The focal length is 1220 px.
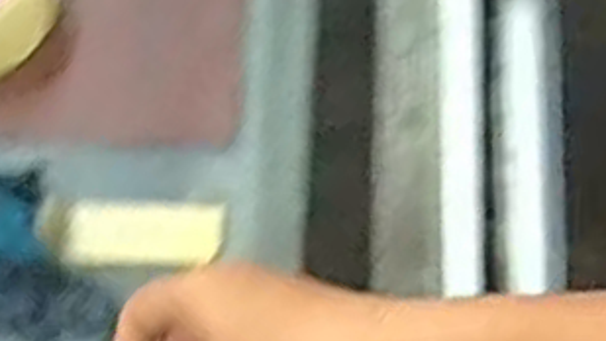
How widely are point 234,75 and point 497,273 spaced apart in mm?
193

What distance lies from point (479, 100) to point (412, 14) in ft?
0.300

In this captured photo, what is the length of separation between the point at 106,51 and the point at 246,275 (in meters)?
0.256

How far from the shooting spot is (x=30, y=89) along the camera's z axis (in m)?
0.716

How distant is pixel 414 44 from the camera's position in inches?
28.82

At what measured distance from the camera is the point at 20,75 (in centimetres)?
71.6

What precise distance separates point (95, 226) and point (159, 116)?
81 mm

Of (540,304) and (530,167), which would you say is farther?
(530,167)

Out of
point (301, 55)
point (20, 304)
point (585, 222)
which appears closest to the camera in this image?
point (20, 304)

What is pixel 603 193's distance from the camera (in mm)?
1519

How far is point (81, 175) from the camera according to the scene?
2.255 ft

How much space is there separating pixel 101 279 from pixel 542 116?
0.843ft

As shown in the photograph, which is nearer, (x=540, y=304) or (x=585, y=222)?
(x=540, y=304)

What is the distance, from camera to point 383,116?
711mm

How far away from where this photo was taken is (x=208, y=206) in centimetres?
67.8

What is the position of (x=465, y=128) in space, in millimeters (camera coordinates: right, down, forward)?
(88, -23, 661)

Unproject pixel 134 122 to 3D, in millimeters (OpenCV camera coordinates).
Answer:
(-98, -28, 707)

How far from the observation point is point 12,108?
71.4cm

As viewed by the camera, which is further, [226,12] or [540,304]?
[226,12]

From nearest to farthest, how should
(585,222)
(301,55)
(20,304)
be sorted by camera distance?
(20,304)
(301,55)
(585,222)

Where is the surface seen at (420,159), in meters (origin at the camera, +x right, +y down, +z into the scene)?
(0.065, -0.006, 0.674)

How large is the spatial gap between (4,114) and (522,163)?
0.983ft

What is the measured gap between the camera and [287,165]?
68.8cm
